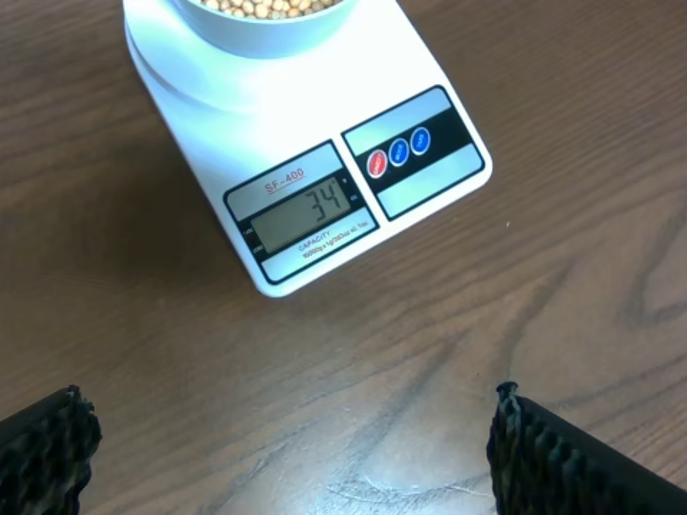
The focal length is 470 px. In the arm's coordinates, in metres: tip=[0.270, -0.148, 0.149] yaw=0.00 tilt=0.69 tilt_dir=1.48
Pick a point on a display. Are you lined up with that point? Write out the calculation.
Display: at (319, 205)
Where the gripper would land if lowered straight down: (273, 387)
Gap right in the picture ~ 0.022 m
Gap up in the picture ~ 0.095 m
Picture right, in the arm's axes = (cos(yaw), sin(yaw)) = (cos(0.00), sin(0.00)) = (1.000, 0.000)
Picture up, in the arm's axes = (-sin(yaw), cos(yaw)) = (0.000, 1.000)
Move = gap right * picture right + gap up * picture up = 0.022 * (1.000, 0.000) + 0.095 * (0.000, 1.000) = (0.022, 0.095) m
New position = tip + move = (0.270, -0.148) + (0.022, 0.095) = (0.292, -0.053) m
Distance to move = sqrt(0.022**2 + 0.095**2) = 0.098 m
Lined up (within 0.02 m)? 0.098 >= 0.02, so no
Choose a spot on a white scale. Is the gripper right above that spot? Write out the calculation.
White scale: at (327, 136)
Where the gripper would land if lowered straight down: (273, 387)
Gap right in the picture ~ 0.026 m
Gap up in the picture ~ 0.133 m
Picture right, in the arm's axes = (cos(yaw), sin(yaw)) = (cos(0.00), sin(0.00)) = (1.000, 0.000)
Picture up, in the arm's axes = (-sin(yaw), cos(yaw)) = (0.000, 1.000)
Move = gap right * picture right + gap up * picture up = 0.026 * (1.000, 0.000) + 0.133 * (0.000, 1.000) = (0.026, 0.133) m
New position = tip + move = (0.270, -0.148) + (0.026, 0.133) = (0.296, -0.015) m
Distance to move = sqrt(0.026**2 + 0.133**2) = 0.136 m
Lined up (within 0.02 m)? 0.136 >= 0.02, so no
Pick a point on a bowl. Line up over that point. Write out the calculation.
Bowl: at (256, 37)
Where the gripper would land if lowered straight down: (273, 387)
Gap right in the picture ~ -0.013 m
Gap up in the picture ~ 0.154 m
Picture right, in the arm's axes = (cos(yaw), sin(yaw)) = (cos(0.00), sin(0.00)) = (1.000, 0.000)
Picture up, in the arm's axes = (-sin(yaw), cos(yaw)) = (0.000, 1.000)
Move = gap right * picture right + gap up * picture up = -0.013 * (1.000, 0.000) + 0.154 * (0.000, 1.000) = (-0.013, 0.154) m
New position = tip + move = (0.270, -0.148) + (-0.013, 0.154) = (0.257, 0.006) m
Distance to move = sqrt((-0.013)**2 + 0.154**2) = 0.155 m
Lined up before moving (within 0.02 m)? 0.155 >= 0.02, so no
